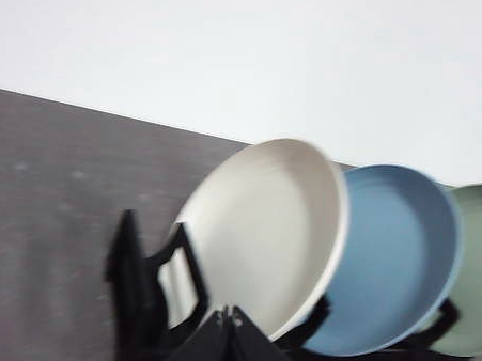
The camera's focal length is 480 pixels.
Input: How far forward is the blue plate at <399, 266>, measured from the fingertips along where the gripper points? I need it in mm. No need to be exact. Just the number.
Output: 308
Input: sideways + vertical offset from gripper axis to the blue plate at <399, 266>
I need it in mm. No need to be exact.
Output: right by 159, down by 125
